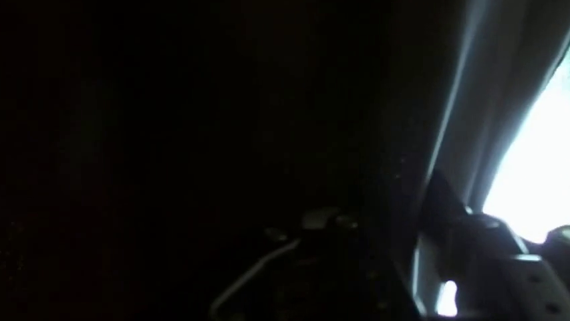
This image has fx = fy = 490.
Depth-wise, of point (493, 310) and point (407, 3), the nearer is point (493, 310).
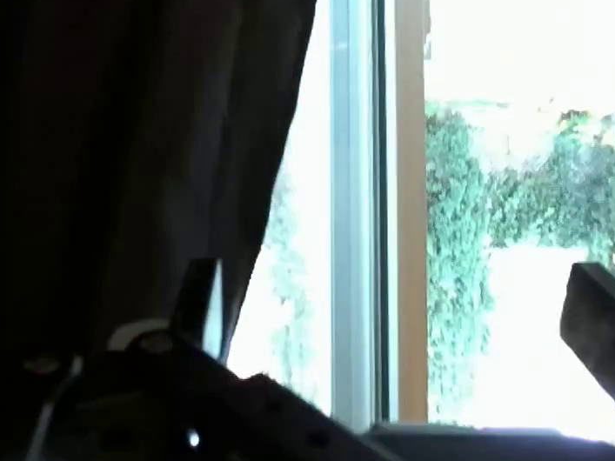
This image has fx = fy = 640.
Depth-wise, of point (350, 358) and point (584, 324), the nearer is point (584, 324).
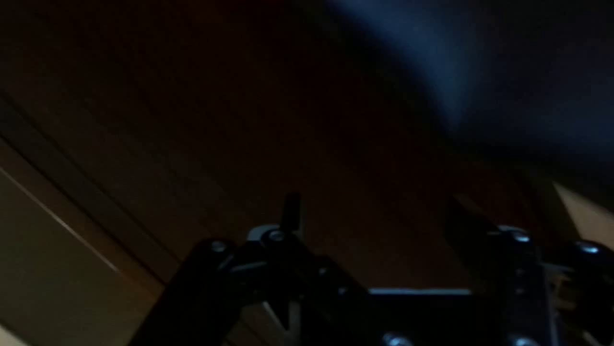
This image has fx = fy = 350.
Depth-wise, of point (512, 312) and point (225, 265), the nearer is point (512, 312).
